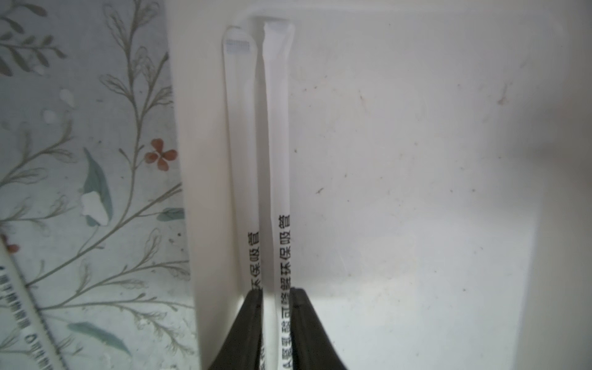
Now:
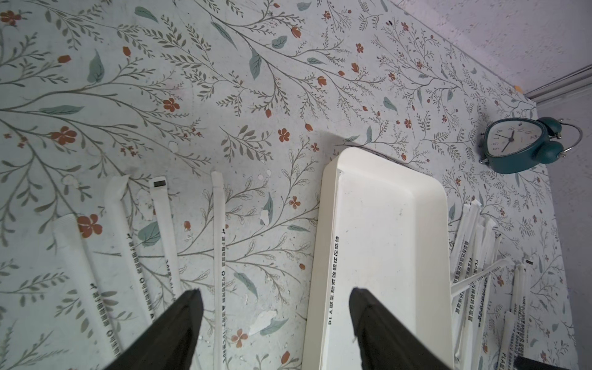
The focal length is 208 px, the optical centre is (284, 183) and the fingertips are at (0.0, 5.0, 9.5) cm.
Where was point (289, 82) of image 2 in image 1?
out of view
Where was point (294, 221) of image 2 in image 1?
[170, 200]
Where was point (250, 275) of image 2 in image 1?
[102, 322]
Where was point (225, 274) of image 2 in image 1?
[50, 329]
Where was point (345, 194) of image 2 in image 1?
[307, 92]
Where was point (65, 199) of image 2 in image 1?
out of view
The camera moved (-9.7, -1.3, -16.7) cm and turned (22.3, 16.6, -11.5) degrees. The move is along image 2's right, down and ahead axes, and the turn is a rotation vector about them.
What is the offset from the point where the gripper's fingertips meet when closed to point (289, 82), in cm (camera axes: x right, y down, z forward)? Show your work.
Match in image 1: out of view, so can't triangulate
Depth by eye ≈ 27.2 cm
Right of the camera ≈ 0.7 cm
Down from the camera ≈ -12.4 cm
From the fingertips = (right, down, depth) - fingertips = (0.7, -12.4, 27.2) - (0.0, 5.0, 9.5) = (0.7, -17.4, 17.7) cm
Would closing now pinch that exact spot? no
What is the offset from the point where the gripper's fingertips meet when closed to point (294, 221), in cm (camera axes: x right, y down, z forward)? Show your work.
Match in image 1: (170, 200)
Lens distortion: small
Without the rotation = (170, 200) rotated by (-22.3, -16.6, 11.5) degrees = (42, 264)
Disparity in x = 42 - 294 = -252 px
Pixels from centre = 42 - 284 = -242 px
Depth = (focal length * move right - pixels from centre * move ahead) / disparity = (208 * (-9.7) - (-242) * (-16.7)) / (-252) = (-2017.6 - 4041.4) / (-252) = -6059 / (-252) = 24.0 cm
Right of the camera ≈ 1.1 cm
Down from the camera ≈ 4.2 cm
From the fingertips = (right, down, depth) - fingertips = (1.1, 4.2, 24.0) - (0.0, 5.0, 9.5) = (1.1, -0.8, 14.5) cm
Would closing now pinch that exact spot? no
